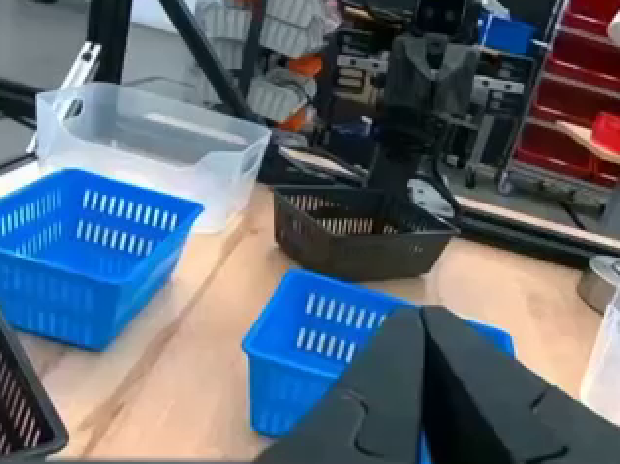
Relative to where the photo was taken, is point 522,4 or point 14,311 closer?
point 14,311

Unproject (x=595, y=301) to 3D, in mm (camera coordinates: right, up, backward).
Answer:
(284, -69, -615)

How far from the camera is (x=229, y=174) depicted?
0.560 m

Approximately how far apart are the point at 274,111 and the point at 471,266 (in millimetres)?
2228

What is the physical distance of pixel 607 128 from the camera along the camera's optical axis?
2.375 meters

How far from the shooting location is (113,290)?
0.354 metres

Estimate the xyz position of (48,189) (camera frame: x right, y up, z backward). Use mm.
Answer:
(-183, 30, -462)

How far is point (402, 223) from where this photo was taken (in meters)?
0.637

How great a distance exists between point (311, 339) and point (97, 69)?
45.5 centimetres

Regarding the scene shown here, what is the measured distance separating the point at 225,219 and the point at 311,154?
0.347m

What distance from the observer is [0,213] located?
410mm

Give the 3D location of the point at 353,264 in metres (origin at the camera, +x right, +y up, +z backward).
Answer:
(0.037, -0.027, -0.532)

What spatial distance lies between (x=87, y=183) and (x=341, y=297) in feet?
0.705

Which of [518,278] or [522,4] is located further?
[522,4]

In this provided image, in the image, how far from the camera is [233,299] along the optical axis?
18.66 inches

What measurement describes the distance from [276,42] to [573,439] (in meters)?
2.645

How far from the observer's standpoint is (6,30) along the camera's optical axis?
173.98 inches

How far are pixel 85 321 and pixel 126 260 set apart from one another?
0.124 metres

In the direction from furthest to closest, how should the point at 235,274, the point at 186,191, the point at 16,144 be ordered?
the point at 16,144 → the point at 186,191 → the point at 235,274

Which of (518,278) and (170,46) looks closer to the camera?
(518,278)

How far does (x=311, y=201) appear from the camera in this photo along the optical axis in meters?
0.600

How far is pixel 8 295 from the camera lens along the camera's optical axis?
1.203 feet

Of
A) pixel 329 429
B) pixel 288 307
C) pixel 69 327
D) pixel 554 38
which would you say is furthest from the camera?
pixel 554 38
